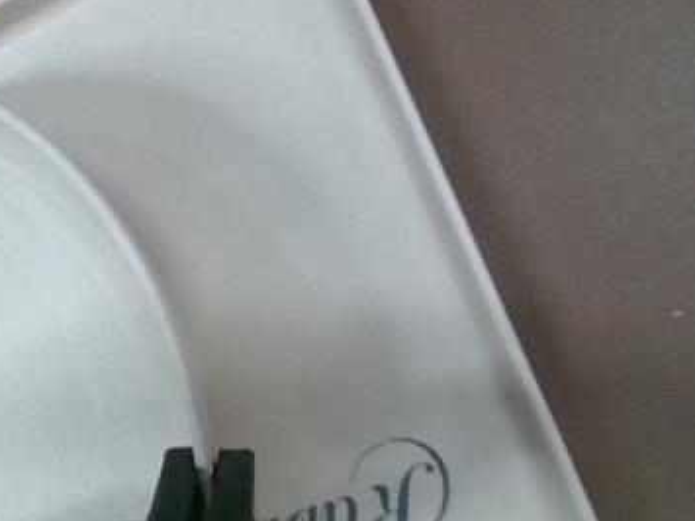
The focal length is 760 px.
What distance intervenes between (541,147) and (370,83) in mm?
45

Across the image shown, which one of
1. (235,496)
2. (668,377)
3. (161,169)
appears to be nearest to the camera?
(235,496)

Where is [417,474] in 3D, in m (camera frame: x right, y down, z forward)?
(0.017, 0.053, 0.196)

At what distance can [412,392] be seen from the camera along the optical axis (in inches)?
7.71

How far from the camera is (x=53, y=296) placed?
7.74 inches

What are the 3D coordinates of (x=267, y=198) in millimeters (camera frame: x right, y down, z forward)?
(-22, -17, 202)

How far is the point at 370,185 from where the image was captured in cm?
19.6

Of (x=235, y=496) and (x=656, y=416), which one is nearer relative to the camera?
(x=235, y=496)

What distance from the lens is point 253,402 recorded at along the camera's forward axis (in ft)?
0.671

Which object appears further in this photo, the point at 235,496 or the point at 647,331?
the point at 647,331

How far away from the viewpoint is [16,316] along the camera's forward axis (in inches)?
7.90

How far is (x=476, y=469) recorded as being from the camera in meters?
0.193

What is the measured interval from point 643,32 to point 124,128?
0.449ft

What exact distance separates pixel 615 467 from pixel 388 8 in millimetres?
126

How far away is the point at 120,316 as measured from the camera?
191 millimetres

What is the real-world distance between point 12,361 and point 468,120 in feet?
0.455

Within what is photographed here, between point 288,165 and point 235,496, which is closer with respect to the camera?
point 235,496

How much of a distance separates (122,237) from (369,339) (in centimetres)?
6.8

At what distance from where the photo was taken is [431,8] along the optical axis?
0.196 metres

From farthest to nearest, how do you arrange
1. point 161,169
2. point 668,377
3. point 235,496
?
point 161,169 > point 668,377 > point 235,496

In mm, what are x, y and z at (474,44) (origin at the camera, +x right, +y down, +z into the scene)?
(32, -55, 194)

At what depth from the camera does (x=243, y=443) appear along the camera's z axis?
0.206 meters

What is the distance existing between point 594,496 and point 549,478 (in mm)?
12
